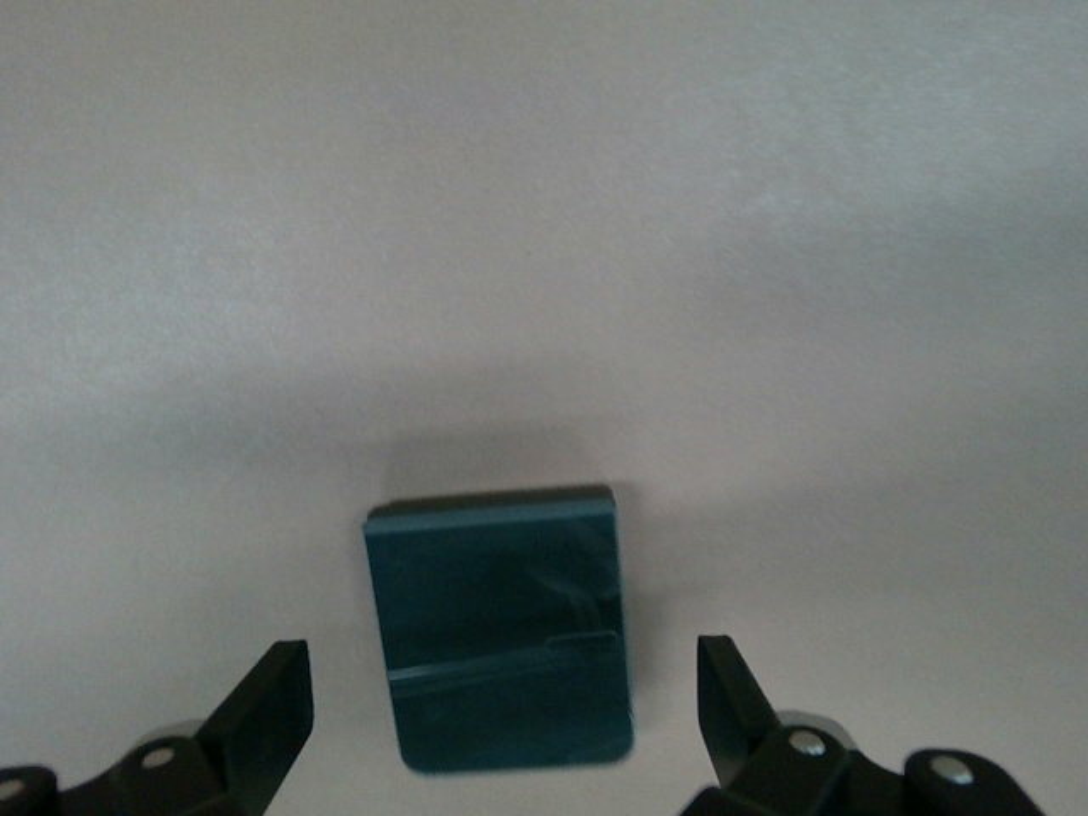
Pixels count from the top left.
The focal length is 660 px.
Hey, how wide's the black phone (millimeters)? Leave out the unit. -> 67
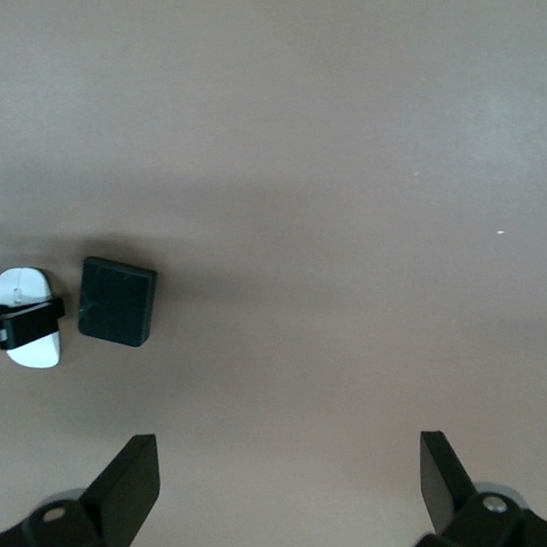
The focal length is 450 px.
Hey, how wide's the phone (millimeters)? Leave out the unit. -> 74
